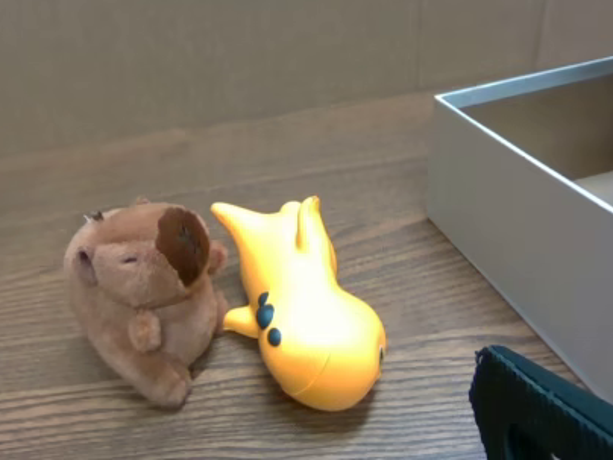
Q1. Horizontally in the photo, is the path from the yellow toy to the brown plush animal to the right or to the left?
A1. left

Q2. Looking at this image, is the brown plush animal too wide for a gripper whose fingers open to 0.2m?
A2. no

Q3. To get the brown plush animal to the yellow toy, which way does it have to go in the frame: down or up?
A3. down

